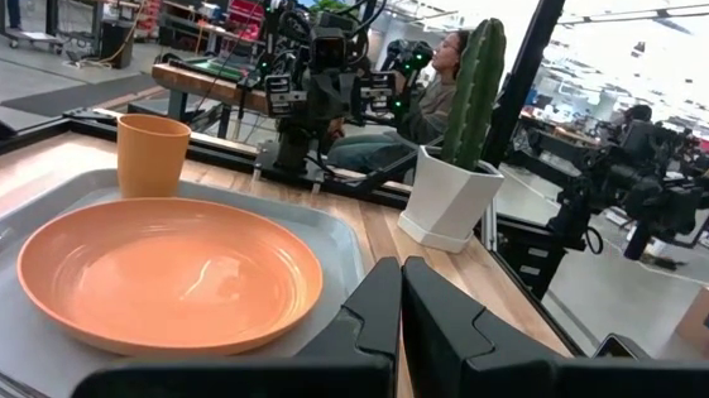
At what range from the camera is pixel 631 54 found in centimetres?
449.9

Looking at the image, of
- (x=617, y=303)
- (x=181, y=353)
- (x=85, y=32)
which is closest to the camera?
(x=181, y=353)

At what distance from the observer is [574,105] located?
15.779ft

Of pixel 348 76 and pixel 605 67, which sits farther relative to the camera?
pixel 605 67

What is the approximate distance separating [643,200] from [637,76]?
487.0 centimetres

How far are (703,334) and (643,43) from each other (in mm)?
3419

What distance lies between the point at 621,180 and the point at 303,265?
2.196ft

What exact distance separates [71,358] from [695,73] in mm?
5578

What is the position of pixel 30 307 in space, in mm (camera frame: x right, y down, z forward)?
(-250, 84, 322)

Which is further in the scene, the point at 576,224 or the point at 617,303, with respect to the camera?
the point at 617,303

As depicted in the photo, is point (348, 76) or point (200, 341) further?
point (348, 76)

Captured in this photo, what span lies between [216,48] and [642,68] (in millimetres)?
4945

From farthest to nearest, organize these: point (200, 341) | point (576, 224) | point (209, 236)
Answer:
point (576, 224) → point (209, 236) → point (200, 341)

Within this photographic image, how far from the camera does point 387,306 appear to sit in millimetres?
74

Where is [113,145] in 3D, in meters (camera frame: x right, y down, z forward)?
(-0.400, -0.088, 0.693)

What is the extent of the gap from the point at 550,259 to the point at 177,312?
2.565ft

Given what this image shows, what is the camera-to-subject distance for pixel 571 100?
15.787 feet

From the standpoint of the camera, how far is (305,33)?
0.646 m

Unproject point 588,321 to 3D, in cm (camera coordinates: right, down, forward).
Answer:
(144.8, 76.0, 244.2)

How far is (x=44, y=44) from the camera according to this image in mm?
5276

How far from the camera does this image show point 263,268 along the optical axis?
18.12 inches

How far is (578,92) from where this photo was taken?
4775 mm

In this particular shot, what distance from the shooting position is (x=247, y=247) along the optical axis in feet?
1.580
